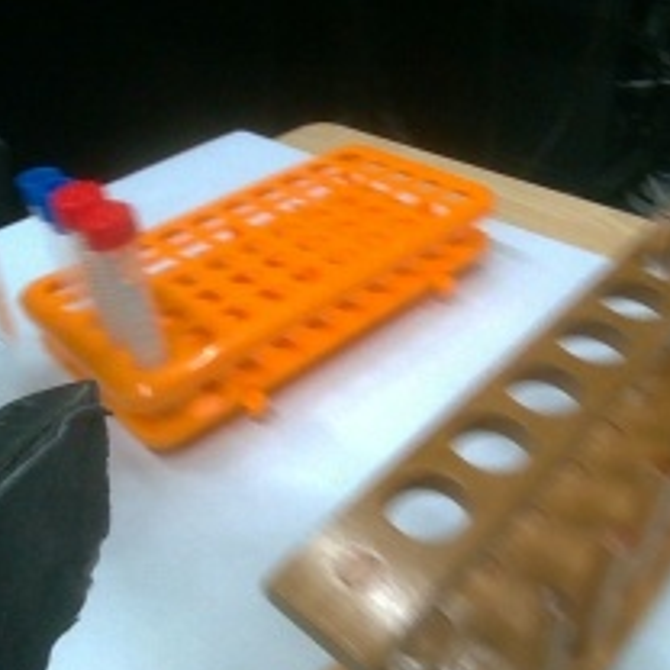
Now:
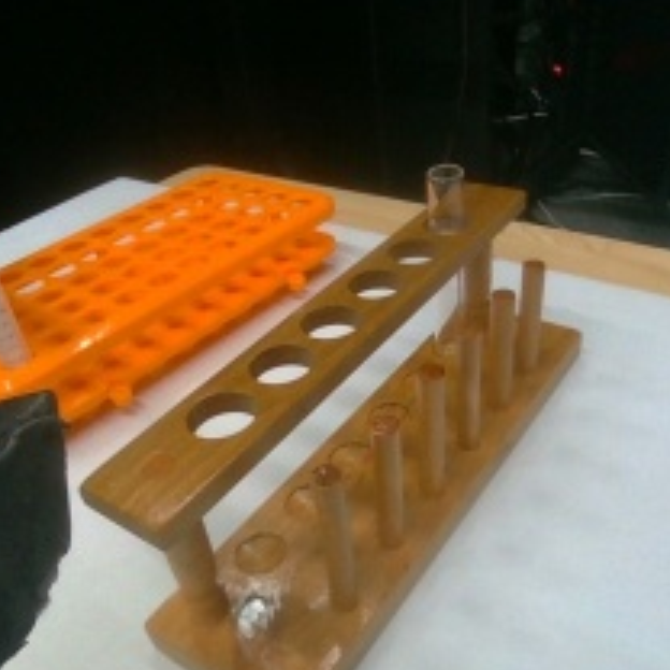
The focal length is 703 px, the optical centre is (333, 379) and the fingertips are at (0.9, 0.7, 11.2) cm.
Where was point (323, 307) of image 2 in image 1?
[531, 365]
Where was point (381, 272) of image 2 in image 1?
[597, 323]
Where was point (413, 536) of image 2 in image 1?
[604, 641]
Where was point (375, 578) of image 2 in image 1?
out of view
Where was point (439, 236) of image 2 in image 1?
[658, 280]
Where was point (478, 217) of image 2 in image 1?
out of view
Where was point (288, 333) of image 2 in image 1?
[491, 395]
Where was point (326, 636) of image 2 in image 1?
out of view
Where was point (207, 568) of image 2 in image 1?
[379, 665]
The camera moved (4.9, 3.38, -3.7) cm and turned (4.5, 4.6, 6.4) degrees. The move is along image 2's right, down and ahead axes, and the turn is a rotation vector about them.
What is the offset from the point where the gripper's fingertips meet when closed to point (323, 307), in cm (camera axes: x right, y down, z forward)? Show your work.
Match in image 1: (531, 365)
Lens distortion: small
Without the rotation = (531, 365) rotated by (-4.5, -4.6, -6.4) degrees = (472, 401)
Disparity in x = 472 - 323 = 149 px
Pixels from centre = 472 - 333 = 139 px
Depth = (focal length * move right - pixels from centre * move ahead) / disparity = (703 * 4.9 - 139 * (-3.7)) / 149 = (3444.7 - (-514.3)) / 149 = 3959 / 149 = 26.6 cm
Right of the camera = (x - centre x) * depth / focal length = (323 - 333) * 26.6 / 703 = -0.4 cm
Down from the camera = (y - centre y) * depth / focal length = (307 - 379) * 26.6 / 703 = -2.7 cm
Offset = (right, down, depth) - fingertips = (-0.4, -2.7, 26.6) - (0.9, 0.7, 11.2) = (-1.3, -3.4, 15.4) cm
Between the fingers? no
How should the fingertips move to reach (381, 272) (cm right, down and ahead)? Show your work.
Match in image 1: (597, 323)
Lens distortion: small
Without the rotation = (597, 323) rotated by (-4.5, -4.6, -6.4) degrees = (529, 354)
Disparity in x = 529 - 381 = 148 px
Pixels from centre = 529 - 333 = 196 px
Depth = (focal length * move right - pixels from centre * move ahead) / disparity = (703 * 4.9 - 196 * (-3.7)) / 148 = (3444.7 - (-725.2)) / 148 = 4169.9 / 148 = 28.2 cm
Right of the camera = (x - centre x) * depth / focal length = (381 - 333) * 28.2 / 703 = 1.9 cm
Down from the camera = (y - centre y) * depth / focal length = (272 - 379) * 28.2 / 703 = -4.3 cm
Offset = (right, down, depth) - fingertips = (1.9, -4.3, 28.2) - (0.9, 0.7, 11.2) = (1.0, -5.0, 17.0) cm
Between the fingers? no
